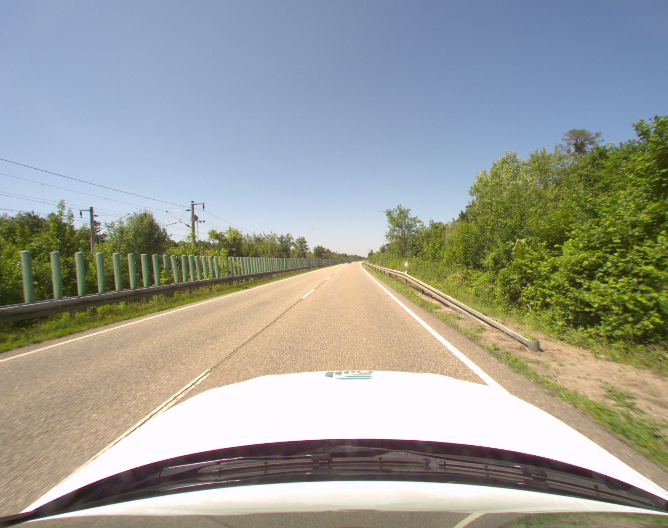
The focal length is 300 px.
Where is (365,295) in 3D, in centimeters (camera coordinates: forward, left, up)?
(1279, -136, -135)

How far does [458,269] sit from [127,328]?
14982 mm

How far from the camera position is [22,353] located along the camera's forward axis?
218 inches

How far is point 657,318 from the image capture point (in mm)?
4995

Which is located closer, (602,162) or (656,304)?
(656,304)

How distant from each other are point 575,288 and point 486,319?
209 cm

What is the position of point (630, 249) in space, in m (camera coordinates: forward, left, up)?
(5.85, -6.07, 0.29)

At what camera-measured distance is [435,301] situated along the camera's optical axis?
35.8 feet

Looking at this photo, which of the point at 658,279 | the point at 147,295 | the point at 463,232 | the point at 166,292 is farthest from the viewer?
the point at 463,232

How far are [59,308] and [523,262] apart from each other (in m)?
13.5

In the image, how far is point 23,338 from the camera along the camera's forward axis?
21.1ft

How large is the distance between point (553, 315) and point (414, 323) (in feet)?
11.5

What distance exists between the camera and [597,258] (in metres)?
6.38

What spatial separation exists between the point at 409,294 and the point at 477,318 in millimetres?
5103

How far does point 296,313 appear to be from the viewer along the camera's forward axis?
8687mm

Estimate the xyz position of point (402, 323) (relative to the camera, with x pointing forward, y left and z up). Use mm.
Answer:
(7078, -1632, -1407)

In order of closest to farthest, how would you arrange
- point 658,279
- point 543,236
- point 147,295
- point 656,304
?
point 656,304
point 658,279
point 543,236
point 147,295

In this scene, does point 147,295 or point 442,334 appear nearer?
point 442,334

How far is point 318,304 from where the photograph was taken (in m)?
10.6

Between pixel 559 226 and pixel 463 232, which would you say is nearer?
pixel 559 226

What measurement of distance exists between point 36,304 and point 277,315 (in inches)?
211

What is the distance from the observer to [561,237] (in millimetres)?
9186

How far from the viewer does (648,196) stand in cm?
566
